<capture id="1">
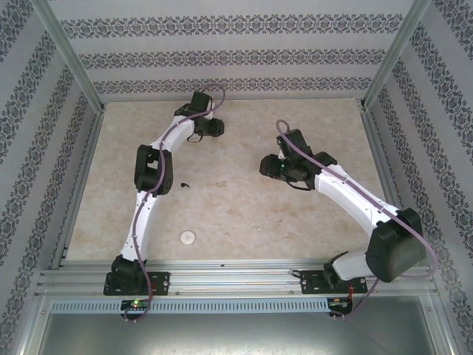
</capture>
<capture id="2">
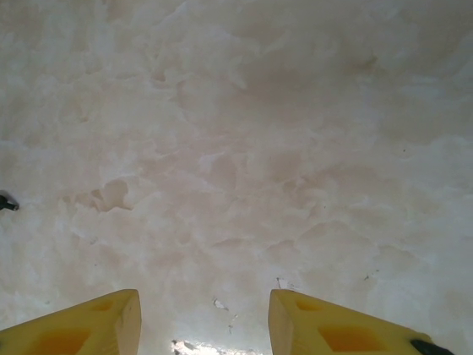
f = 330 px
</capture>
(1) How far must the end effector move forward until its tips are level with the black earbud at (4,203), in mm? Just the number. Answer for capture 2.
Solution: 226
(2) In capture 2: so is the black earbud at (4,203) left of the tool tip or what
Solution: yes
